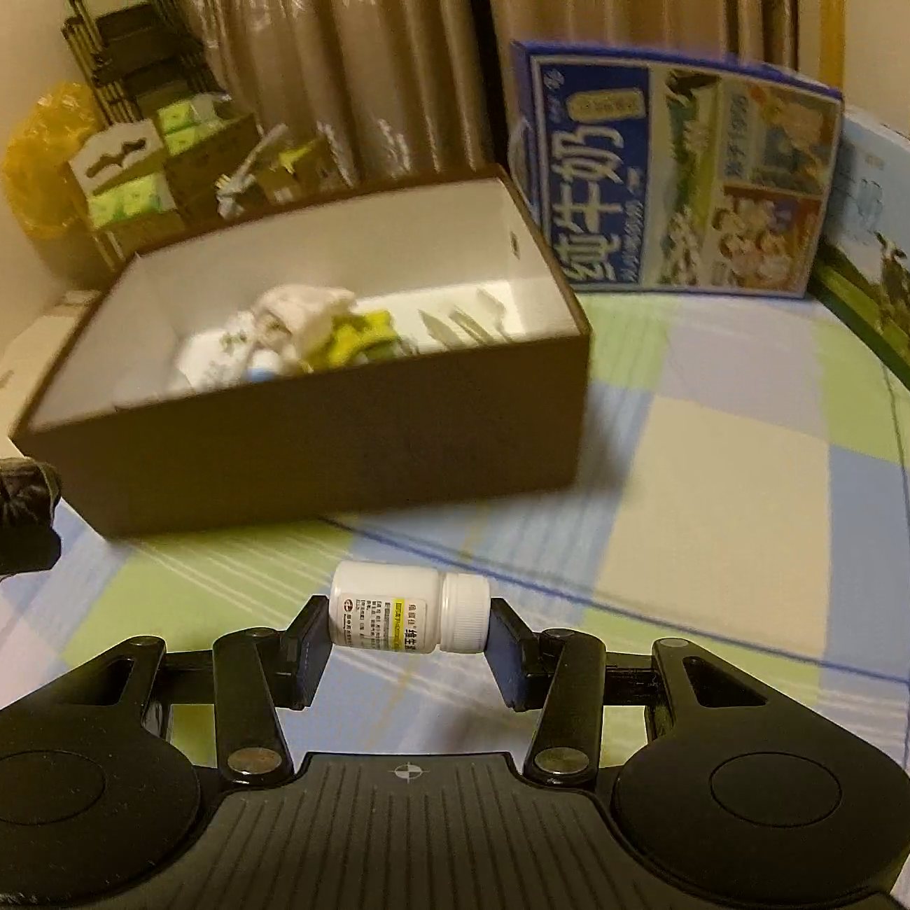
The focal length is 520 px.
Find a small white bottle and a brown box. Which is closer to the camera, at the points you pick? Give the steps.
Small white bottle: pixel (383, 607), depth ≈ 13.2 cm
Brown box: pixel (469, 421), depth ≈ 26.0 cm
Compare the depths: 13.2 < 26.0
Answer: small white bottle
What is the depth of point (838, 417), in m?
0.293
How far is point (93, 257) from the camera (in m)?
1.312
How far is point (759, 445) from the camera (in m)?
0.295
